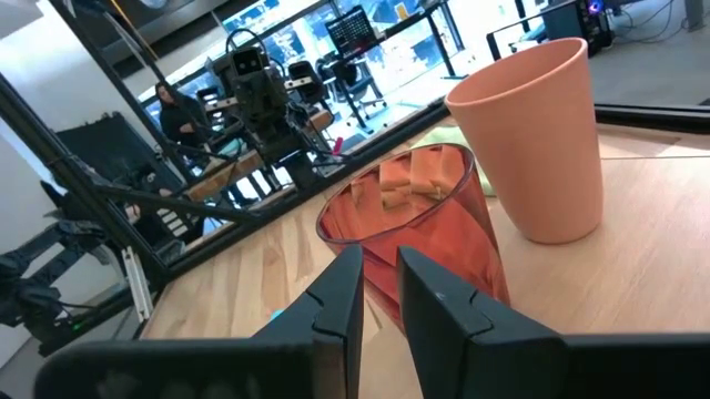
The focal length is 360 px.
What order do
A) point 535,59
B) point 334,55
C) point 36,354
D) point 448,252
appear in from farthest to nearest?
point 334,55 > point 36,354 > point 535,59 > point 448,252

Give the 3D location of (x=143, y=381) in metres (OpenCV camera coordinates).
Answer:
(-0.021, 0.018, 0.035)

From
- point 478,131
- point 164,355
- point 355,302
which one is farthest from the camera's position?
point 478,131

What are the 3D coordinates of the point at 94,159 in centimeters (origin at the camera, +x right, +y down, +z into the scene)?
(-226.8, -35.4, 313.8)

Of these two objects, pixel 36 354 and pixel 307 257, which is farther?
pixel 36 354

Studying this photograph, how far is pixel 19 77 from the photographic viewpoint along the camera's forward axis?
10.922 ft

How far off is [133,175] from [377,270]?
198.4 centimetres

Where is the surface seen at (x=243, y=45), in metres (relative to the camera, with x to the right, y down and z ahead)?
(-0.174, -0.243, 0.569)

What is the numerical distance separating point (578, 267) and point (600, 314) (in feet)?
0.127

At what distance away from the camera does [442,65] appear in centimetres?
455.9

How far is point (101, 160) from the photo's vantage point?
313.3 centimetres

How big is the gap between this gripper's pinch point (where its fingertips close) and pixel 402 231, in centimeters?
4.4

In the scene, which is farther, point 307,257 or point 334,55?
point 334,55

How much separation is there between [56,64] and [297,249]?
4.142m

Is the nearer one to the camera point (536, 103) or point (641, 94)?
point (536, 103)

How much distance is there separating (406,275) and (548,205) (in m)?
0.178

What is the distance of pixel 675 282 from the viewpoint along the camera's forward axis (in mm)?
192

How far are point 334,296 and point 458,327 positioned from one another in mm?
24

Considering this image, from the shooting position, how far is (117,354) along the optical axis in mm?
34

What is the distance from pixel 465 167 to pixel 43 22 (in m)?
4.557

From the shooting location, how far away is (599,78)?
272.5cm

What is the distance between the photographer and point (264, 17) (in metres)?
4.407

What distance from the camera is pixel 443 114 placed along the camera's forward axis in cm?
77.7

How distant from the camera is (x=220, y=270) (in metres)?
0.666

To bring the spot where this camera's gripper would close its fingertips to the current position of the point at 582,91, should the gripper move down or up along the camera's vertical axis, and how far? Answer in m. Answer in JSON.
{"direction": "up", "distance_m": 0.078}

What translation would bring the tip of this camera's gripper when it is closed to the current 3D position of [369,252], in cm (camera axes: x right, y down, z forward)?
(-0.3, 0.5, 4.9)

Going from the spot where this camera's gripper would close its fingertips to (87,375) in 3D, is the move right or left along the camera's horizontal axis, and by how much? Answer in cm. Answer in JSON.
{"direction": "left", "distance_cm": 3.7}
